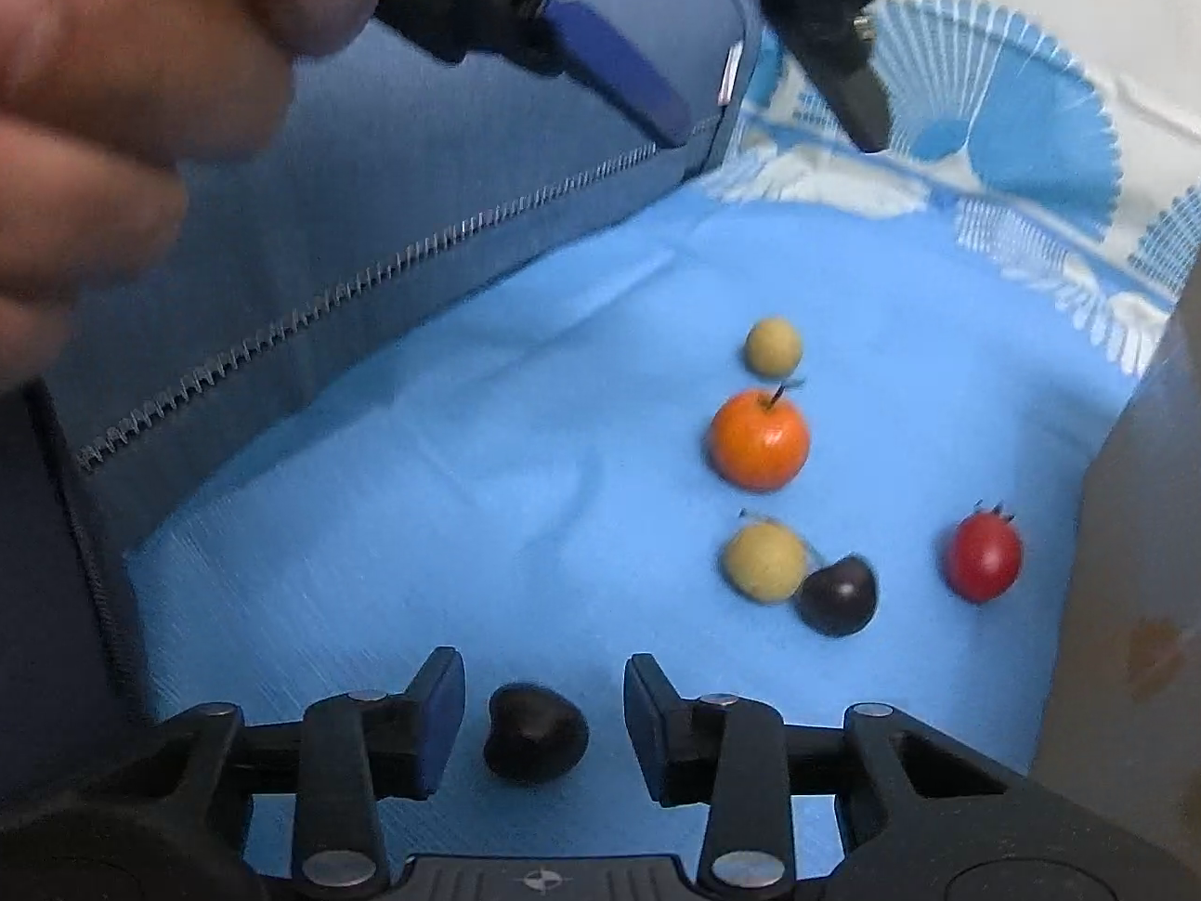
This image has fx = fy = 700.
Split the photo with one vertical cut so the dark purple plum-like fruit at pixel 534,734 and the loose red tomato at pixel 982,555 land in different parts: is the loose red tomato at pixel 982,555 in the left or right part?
right
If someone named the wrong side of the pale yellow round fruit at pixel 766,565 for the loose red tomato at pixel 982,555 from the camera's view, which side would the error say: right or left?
left
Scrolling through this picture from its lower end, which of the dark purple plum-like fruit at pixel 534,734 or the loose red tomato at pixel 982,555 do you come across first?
the dark purple plum-like fruit
